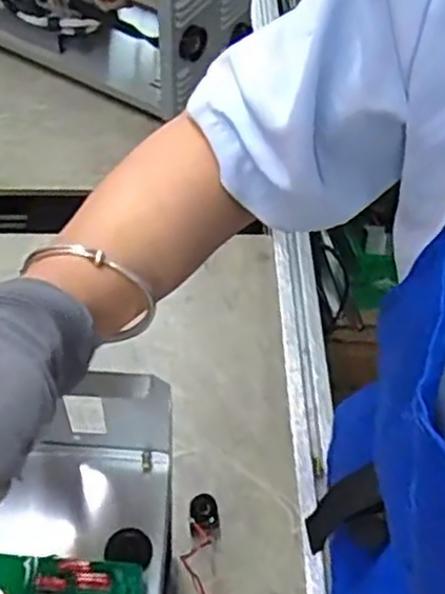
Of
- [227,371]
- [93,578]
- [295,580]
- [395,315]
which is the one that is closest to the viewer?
[395,315]

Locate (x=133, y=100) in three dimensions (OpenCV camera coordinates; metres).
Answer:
(-0.112, -0.244, 0.874)

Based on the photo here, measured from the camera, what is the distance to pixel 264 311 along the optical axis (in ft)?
2.349

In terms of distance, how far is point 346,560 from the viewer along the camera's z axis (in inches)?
17.88

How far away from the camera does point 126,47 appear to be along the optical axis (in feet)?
2.879

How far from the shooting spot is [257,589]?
22.31 inches

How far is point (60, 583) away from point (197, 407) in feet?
0.922

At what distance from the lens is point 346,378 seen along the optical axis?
1.230 metres

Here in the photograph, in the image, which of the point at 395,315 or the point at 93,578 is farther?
the point at 93,578

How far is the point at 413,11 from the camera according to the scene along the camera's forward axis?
0.257 metres

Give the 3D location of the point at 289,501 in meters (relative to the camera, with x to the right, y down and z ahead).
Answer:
(0.055, 0.169, 0.606)

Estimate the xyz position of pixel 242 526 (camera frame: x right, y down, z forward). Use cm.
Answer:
(1.5, 18.5, 59.1)

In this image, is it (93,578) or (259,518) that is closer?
(93,578)

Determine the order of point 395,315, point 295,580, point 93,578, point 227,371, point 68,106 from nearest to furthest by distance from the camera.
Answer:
1. point 395,315
2. point 93,578
3. point 295,580
4. point 227,371
5. point 68,106

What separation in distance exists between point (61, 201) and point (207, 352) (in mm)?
265

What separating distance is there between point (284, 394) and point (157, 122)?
35.8 cm

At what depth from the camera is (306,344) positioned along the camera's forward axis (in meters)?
0.696

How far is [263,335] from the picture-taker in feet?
2.262

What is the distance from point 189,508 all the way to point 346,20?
1.401 feet

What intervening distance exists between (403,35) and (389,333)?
13.4cm

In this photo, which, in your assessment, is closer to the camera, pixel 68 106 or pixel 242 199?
pixel 242 199

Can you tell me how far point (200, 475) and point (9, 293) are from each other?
0.382 metres

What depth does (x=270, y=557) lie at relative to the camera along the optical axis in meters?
0.578
